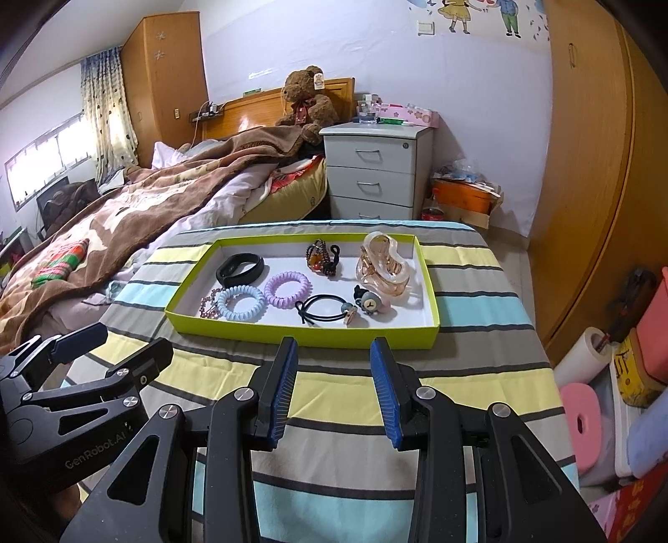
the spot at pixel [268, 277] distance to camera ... 0.319 meters
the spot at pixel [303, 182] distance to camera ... 1.011 meters
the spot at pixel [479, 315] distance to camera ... 0.244 meters
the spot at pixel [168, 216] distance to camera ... 0.675 meters
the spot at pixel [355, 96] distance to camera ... 1.185 meters
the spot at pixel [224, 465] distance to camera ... 0.046 meters
